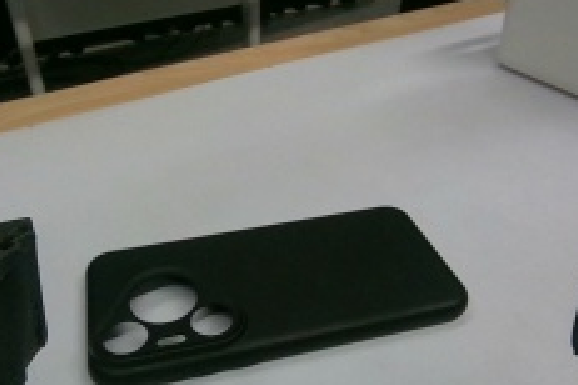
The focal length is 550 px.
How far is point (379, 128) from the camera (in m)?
0.377
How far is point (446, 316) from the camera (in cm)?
23.5
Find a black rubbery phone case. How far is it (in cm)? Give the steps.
Location: (336, 278)
Edge pixels: (89, 327), (440, 257)
Size in pixels = sqrt((440 - 89)^2 + (327 - 257)^2) = 358 px
True size ≈ 16.1 cm
Distance from the camera = focal length * true size / size in pixels = 550 * 16.1 / 358 = 24.7 cm
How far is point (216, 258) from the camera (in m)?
0.256
